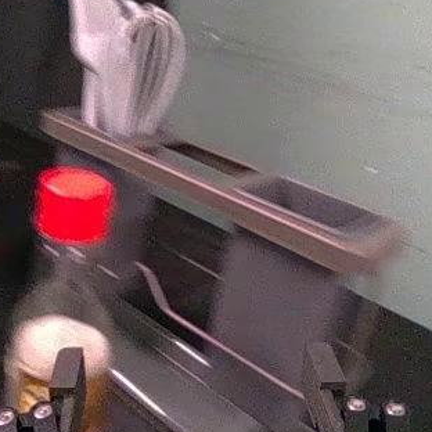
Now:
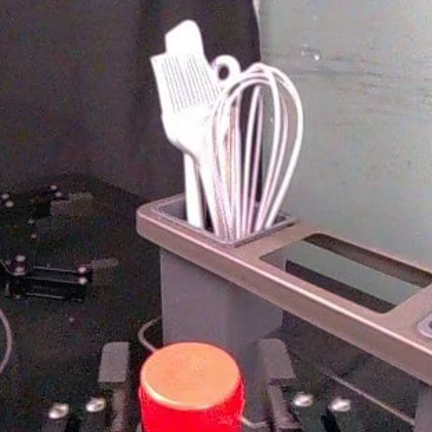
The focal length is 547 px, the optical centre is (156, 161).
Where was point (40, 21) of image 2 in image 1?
out of view
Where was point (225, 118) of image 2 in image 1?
[125, 43]
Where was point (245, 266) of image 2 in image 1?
[126, 152]
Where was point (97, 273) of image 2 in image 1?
[3, 171]
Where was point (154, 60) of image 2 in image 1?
out of view
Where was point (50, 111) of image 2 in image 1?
out of view
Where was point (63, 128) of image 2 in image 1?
out of view
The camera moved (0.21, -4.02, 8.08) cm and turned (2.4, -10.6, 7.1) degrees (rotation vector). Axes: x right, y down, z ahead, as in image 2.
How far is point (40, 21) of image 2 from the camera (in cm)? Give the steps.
Same point in image 1: out of view, so can't triangulate
Depth ≈ 80.7 cm
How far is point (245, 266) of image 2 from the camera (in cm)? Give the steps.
Same point in image 1: (126, 152)
Lens distortion: small
Corrected for the turn = (126, 152) rotated by (-2.4, 10.6, -7.1) degrees = (228, 172)
Shift in y = 172 − 266 = -94 px
Pixels from centre = 172 − 161 = 11 px
Depth = (focal length × move down − pixels from centre × move ahead) ÷ shift = (547 × (-4.02) − 11 × 8.08) ÷ (-94) = (-2198.94 − 88.88) ÷ (-94) = -2287.82 ÷ (-94) = 24.3 cm
